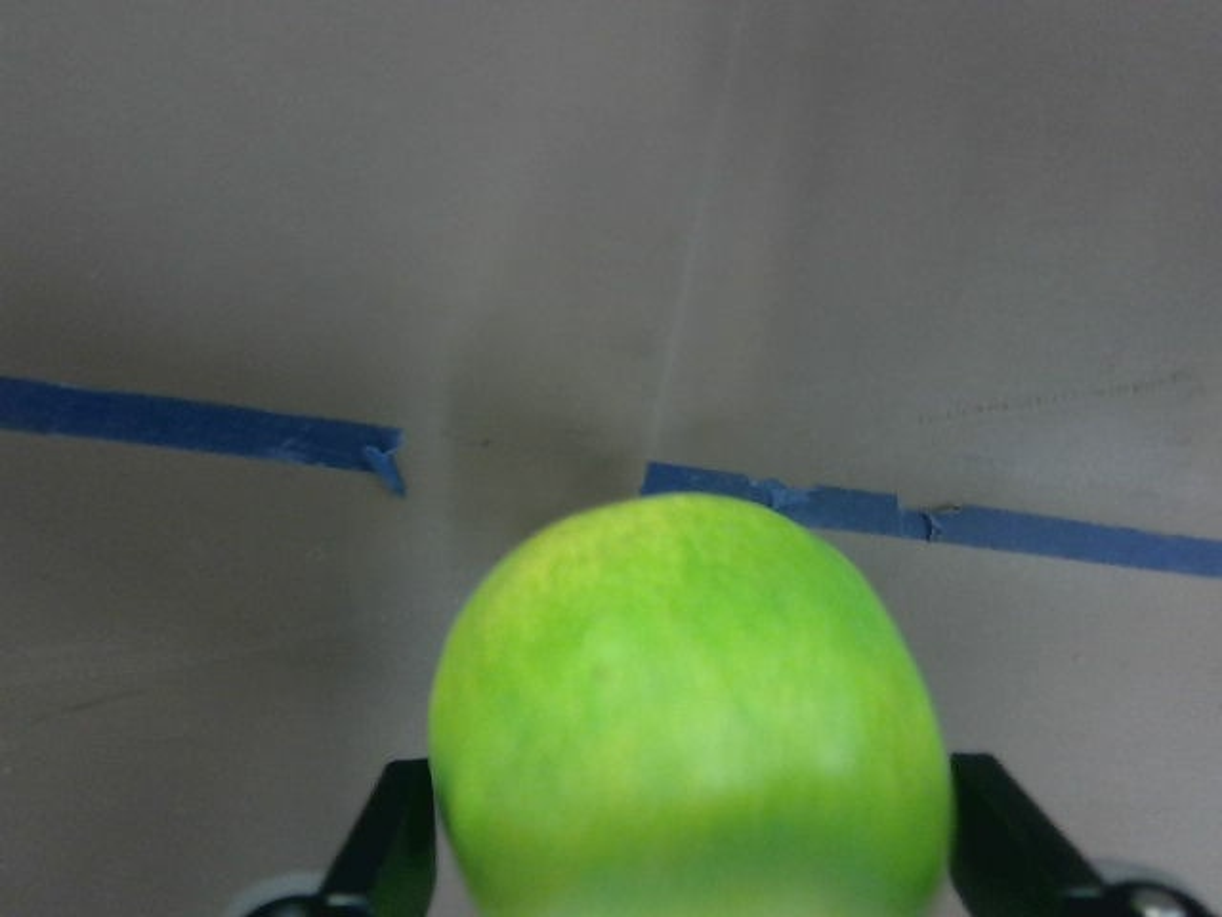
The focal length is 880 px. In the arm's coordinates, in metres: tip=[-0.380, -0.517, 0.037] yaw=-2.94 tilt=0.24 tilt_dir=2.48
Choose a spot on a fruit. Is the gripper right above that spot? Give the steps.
Fruit: at (684, 726)
Going straight down, the gripper lands at: (684, 778)
Error right in the picture ≈ -0.005 m
Error up in the picture ≈ 0.025 m
Picture right, in the arm's axes = (cos(yaw), sin(yaw)) = (cos(-2.94), sin(-2.94)) = (-0.980, -0.200)
Picture up, in the arm's axes = (-sin(yaw), cos(yaw)) = (0.200, -0.980)
Move = error right × picture right + error up × picture up = -0.005 × (-0.980, -0.200) + 0.025 × (0.200, -0.980) = (0.010, -0.024) m
New position = tip + move = (-0.380, -0.517) + (0.010, -0.024) = (-0.370, -0.541) m
Length of the move = √(0.010² + (-0.024)²) = 0.026 m
Lined up (within 0.02 m)? 0.026 ≥ 0.02, so no
